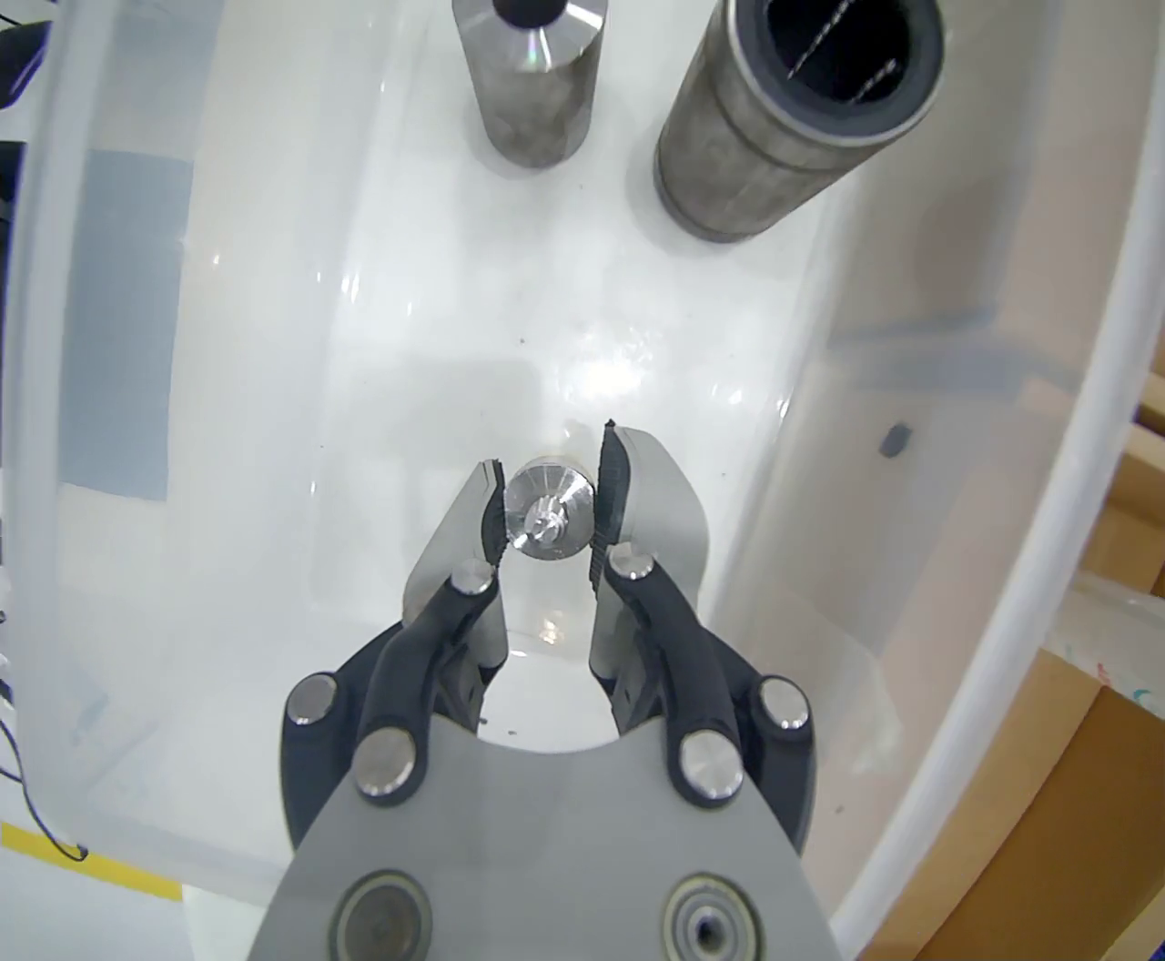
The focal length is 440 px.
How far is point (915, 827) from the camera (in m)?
0.087
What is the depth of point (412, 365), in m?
0.162
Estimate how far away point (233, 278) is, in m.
0.152
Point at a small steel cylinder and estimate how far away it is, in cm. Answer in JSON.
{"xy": [531, 55], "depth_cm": 9.9}
